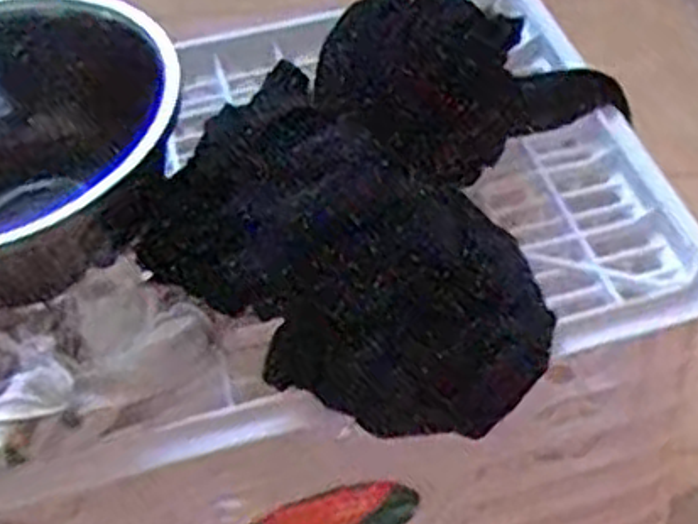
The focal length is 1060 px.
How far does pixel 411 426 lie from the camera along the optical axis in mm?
537

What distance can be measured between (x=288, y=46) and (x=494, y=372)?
0.318 meters

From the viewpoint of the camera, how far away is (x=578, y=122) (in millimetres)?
673

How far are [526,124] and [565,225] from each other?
0.278 ft

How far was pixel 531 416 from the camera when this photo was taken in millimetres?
610

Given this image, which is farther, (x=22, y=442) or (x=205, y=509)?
(x=205, y=509)

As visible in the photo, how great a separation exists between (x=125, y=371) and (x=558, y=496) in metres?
0.309

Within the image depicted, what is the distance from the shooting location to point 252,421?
53.2 cm

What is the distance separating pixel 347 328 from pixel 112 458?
0.130 m

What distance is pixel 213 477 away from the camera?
559mm

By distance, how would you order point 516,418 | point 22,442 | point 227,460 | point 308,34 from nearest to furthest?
point 22,442, point 227,460, point 516,418, point 308,34

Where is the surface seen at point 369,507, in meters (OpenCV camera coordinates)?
(0.012, 0.144, 0.632)

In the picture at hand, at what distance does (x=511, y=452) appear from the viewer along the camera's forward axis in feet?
2.092

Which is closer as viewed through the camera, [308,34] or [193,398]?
[193,398]

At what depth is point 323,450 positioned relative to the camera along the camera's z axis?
1.866ft

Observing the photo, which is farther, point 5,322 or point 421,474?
point 421,474

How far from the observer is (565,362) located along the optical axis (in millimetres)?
560

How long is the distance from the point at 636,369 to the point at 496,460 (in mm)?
101

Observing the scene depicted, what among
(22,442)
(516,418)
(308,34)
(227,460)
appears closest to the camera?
(22,442)

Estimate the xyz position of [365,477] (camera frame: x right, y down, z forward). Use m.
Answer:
(0.010, 0.121, 0.607)

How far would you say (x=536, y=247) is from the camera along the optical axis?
1.981 feet

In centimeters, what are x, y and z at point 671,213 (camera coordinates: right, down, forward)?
(19.0, -2.8, 61.4)

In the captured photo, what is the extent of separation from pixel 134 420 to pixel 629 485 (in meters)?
0.350
